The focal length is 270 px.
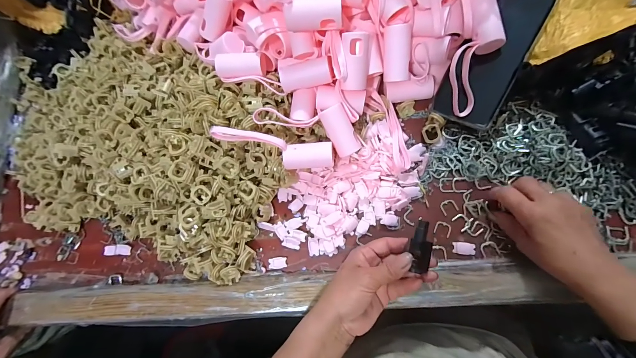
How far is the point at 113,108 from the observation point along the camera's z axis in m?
0.386

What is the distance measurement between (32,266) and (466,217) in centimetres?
63.9

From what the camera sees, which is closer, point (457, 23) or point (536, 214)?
point (536, 214)

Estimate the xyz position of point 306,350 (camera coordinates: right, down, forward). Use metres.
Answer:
(-0.011, 0.169, 0.267)

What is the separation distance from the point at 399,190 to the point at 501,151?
13.7 cm

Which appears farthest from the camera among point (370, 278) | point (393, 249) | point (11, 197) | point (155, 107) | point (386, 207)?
point (11, 197)

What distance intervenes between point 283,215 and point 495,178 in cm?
27.8

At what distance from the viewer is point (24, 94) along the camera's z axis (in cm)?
47.5

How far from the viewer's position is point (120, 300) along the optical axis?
14.61 inches

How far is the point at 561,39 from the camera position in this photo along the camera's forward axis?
0.302 meters

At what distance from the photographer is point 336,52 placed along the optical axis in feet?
1.018

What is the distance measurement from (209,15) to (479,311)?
25.14 inches

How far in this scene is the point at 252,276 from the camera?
0.360 meters

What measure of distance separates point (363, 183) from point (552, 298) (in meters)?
0.233

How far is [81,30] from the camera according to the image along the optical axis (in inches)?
17.84

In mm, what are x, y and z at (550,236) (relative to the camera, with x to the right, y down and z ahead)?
(222, 55, 260)

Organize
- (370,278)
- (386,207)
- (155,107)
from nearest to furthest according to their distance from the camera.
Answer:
(370,278)
(386,207)
(155,107)

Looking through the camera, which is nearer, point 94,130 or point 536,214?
point 536,214

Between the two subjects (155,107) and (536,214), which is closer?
(536,214)

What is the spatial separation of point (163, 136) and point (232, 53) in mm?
142

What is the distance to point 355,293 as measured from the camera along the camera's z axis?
0.265 metres

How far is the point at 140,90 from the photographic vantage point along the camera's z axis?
0.392 meters

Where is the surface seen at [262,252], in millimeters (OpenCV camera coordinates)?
(-76, 100, 370)
